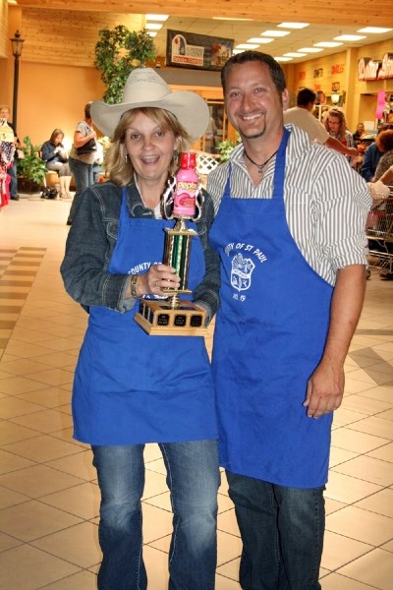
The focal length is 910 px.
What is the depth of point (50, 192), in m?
17.734
